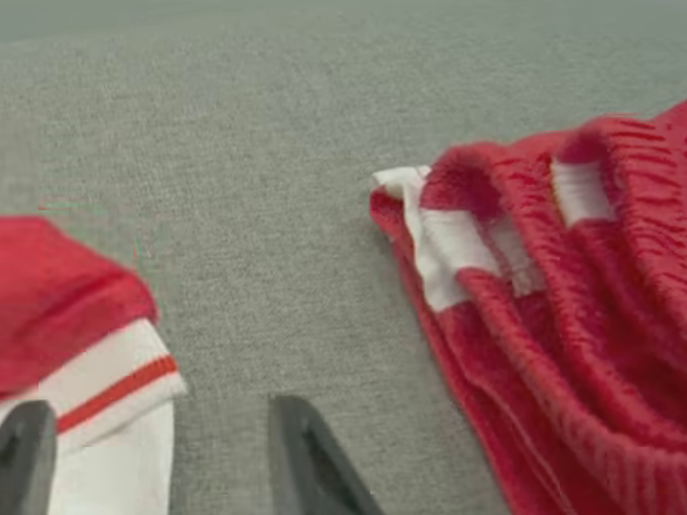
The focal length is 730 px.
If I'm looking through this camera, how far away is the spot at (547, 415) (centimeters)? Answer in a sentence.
From the viewpoint of this photo, the spot at (547, 415) is 15.9 cm away.
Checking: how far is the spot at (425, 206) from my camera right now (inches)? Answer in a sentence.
The distance between the lens and the spot at (425, 206) is 7.7 in.
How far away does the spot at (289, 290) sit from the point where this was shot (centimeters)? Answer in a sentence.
The distance between the lens and the spot at (289, 290) is 19.4 cm.
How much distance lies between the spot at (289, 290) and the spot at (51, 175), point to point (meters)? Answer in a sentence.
Measured point to point, the spot at (289, 290) and the spot at (51, 175) are 0.085 m apart.
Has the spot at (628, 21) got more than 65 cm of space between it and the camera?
No.
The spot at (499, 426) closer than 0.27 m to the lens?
Yes.
